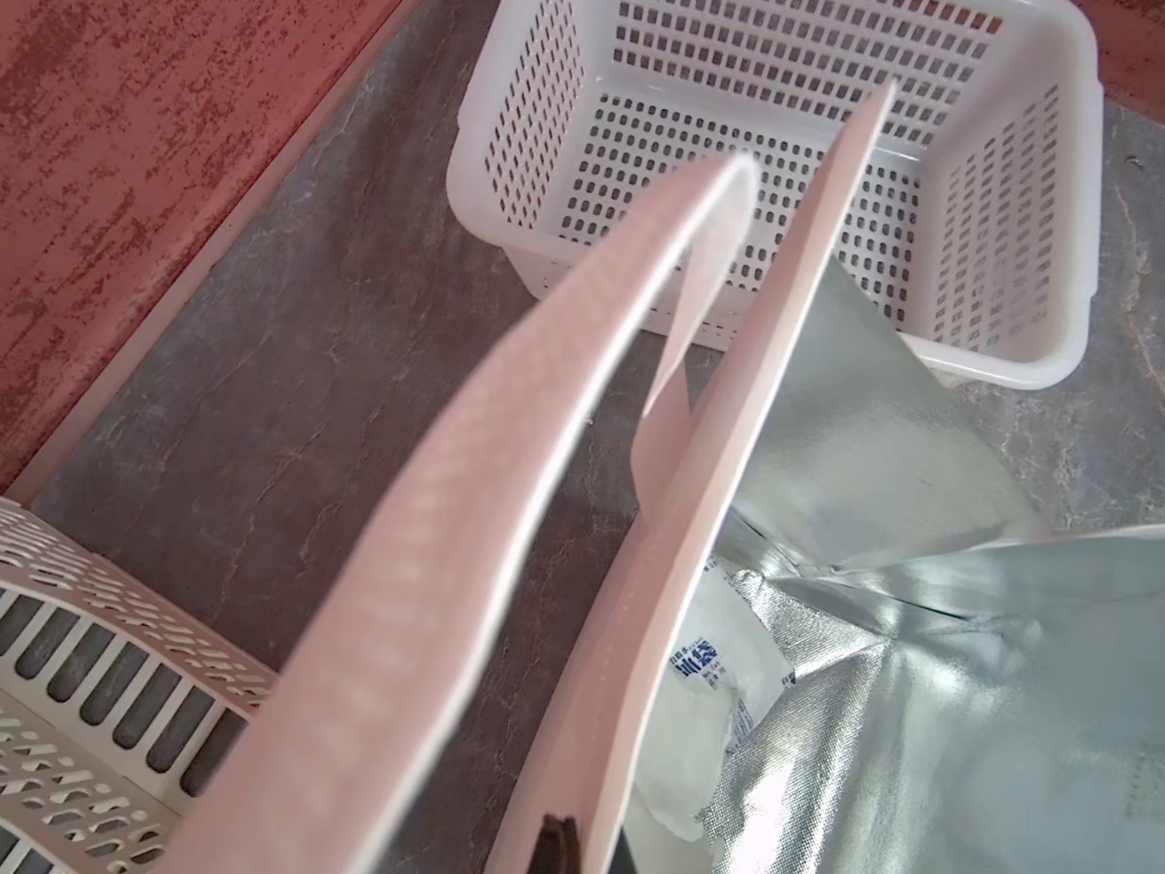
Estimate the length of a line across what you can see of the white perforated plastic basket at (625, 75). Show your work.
True span ≈ 35.8 cm
Edge pixels: (460, 110), (1099, 195)
Span in pixels = √((1099 - 460)² + (195 - 110)²) = 645 px
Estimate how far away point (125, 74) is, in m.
0.344
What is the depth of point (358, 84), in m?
0.459
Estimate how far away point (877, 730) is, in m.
0.352
